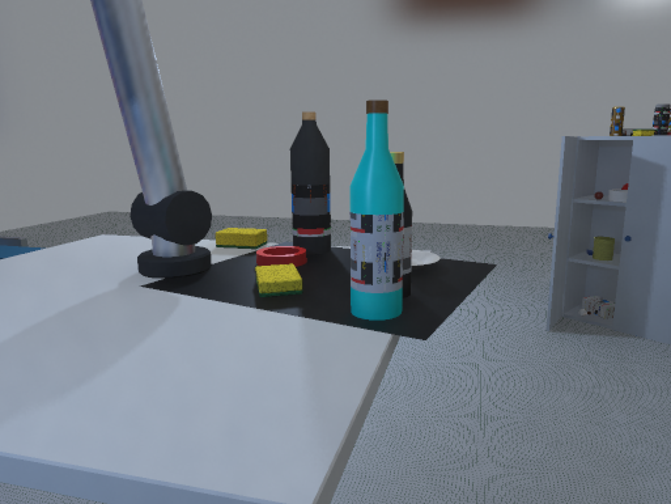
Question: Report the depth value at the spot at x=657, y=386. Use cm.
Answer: 173.8 centimetres

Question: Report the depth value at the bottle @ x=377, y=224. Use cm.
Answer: 65.2 centimetres

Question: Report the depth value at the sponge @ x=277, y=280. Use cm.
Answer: 79.4 centimetres

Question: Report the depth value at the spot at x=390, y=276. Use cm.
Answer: 67.2 centimetres

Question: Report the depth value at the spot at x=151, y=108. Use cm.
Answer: 85.1 centimetres

